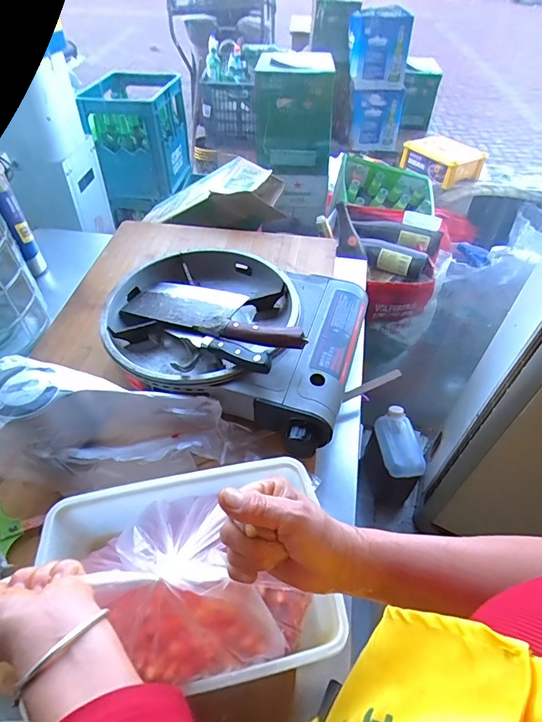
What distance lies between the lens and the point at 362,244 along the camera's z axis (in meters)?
1.124

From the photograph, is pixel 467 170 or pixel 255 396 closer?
pixel 255 396

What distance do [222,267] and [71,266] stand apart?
40.9cm

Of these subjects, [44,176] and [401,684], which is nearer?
[401,684]

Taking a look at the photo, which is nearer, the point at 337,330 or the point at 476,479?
the point at 337,330

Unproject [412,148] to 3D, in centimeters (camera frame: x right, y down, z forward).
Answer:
(52.9, -79.6, 160.3)

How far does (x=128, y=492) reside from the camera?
19.19 inches

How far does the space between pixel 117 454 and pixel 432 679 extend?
442 mm

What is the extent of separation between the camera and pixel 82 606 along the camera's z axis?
0.309 meters

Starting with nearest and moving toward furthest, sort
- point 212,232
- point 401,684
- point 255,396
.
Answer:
point 401,684, point 255,396, point 212,232

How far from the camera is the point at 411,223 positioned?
1162mm

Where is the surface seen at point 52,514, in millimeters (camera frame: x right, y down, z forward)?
(-236, 166, 464)

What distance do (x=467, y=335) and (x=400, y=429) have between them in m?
0.406

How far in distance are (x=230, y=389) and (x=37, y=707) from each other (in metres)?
0.375

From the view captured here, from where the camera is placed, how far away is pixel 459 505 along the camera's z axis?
1.210 meters

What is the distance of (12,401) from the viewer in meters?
0.511

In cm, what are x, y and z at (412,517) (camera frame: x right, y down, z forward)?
(44.3, 48.9, 134.1)

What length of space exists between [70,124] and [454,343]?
1.257m

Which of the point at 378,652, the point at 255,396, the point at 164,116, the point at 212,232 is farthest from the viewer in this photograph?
the point at 164,116

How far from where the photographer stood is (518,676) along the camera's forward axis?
0.585 feet

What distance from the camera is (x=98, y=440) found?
576 mm

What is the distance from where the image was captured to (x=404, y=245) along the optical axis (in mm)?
1098

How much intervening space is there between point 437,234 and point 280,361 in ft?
2.581
